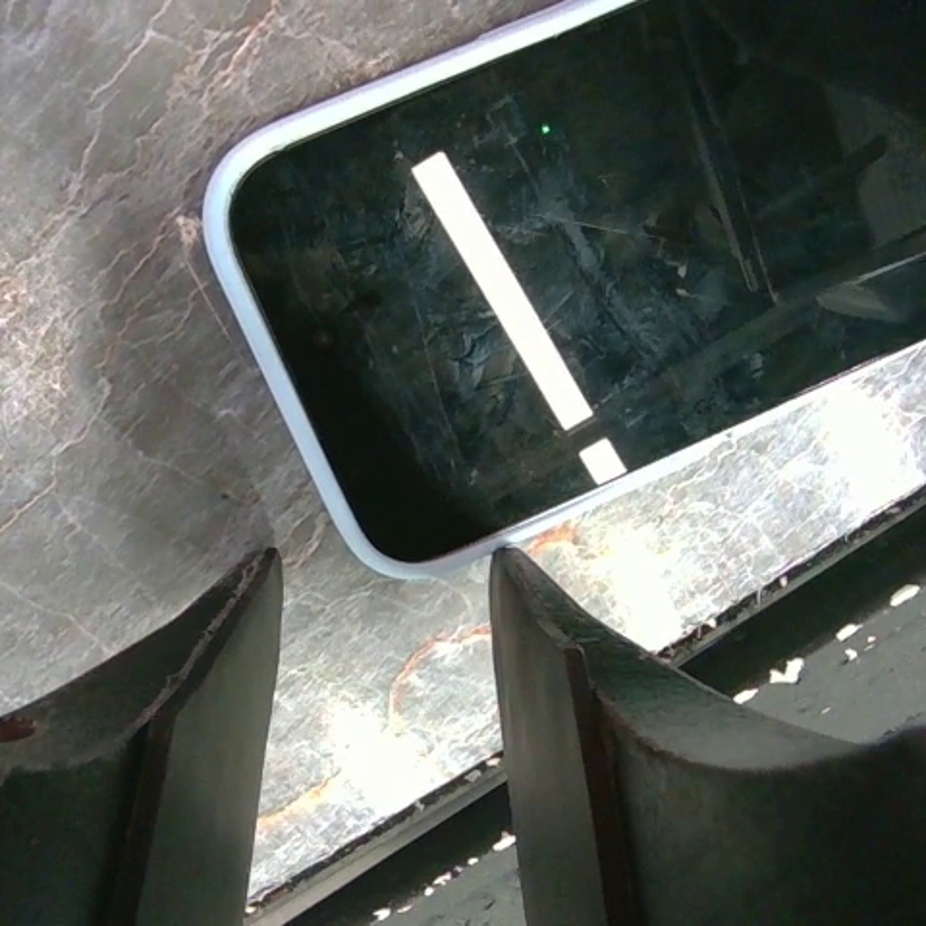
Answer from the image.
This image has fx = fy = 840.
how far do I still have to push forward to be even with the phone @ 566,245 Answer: About 3.3 centimeters.
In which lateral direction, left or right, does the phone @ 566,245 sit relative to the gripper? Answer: Right.
